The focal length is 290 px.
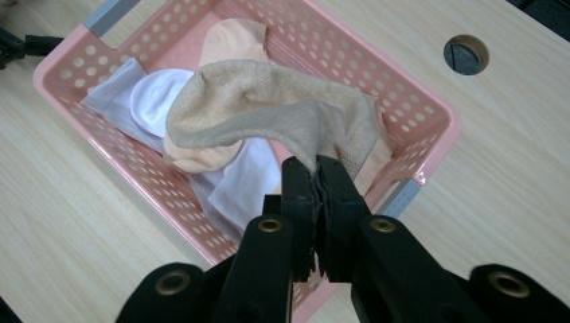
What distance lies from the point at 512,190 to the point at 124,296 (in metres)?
0.405

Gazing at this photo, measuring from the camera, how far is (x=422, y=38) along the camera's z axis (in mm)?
326

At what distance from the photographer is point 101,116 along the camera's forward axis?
0.943 ft

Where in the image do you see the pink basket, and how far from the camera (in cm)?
[429, 115], 24.5 cm

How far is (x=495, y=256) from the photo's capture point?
0.284 meters

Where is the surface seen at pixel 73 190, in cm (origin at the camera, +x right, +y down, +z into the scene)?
(-22.4, 3.1, 30.7)

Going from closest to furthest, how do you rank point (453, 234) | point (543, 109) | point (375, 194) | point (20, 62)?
point (375, 194), point (453, 234), point (543, 109), point (20, 62)

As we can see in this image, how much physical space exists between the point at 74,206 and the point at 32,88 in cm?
14.7

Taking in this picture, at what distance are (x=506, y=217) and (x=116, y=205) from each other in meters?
0.398

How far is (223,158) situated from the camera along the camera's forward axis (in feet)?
0.914

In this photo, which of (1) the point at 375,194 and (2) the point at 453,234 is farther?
(2) the point at 453,234

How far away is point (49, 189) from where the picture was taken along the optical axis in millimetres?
308

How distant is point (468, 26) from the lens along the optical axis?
0.327m

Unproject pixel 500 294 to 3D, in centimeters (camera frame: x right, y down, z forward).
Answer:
(4.0, 2.4, 5.3)

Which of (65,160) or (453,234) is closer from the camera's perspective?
(453,234)

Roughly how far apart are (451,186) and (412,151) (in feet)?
0.241

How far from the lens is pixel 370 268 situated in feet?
0.213

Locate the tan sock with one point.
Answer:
(269, 106)

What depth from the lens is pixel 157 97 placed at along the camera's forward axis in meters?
0.309
